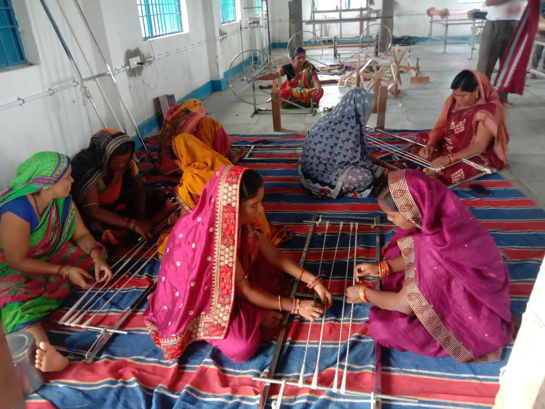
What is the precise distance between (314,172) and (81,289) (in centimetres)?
173

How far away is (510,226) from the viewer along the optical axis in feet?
8.38

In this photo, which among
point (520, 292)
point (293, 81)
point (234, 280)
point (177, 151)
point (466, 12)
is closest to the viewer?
point (234, 280)

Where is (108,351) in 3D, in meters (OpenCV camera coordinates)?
(-0.73, 0.65, 1.79)

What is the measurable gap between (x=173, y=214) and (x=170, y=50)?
11.6 ft

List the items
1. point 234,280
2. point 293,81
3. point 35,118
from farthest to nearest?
1. point 293,81
2. point 35,118
3. point 234,280

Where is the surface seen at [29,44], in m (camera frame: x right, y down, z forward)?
(-1.79, -1.18, 2.99)

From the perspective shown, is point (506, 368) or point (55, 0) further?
point (55, 0)

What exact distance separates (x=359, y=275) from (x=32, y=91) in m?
2.69

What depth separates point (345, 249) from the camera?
2385 millimetres

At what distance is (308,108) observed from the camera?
5711 millimetres

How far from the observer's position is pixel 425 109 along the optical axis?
5488 mm

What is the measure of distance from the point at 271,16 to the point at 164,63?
30.4 ft

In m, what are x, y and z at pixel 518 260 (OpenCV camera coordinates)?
(1.34, 0.31, 2.21)

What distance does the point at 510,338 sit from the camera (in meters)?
1.60

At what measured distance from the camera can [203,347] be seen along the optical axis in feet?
5.79

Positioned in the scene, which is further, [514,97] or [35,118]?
[514,97]

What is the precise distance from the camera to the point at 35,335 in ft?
5.81

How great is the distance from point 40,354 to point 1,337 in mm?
800

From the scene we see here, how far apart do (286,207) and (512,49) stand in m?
2.97

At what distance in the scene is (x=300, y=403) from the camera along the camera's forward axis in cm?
148

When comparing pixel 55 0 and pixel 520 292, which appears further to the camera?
pixel 55 0

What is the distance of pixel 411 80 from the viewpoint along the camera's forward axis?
7.12 metres
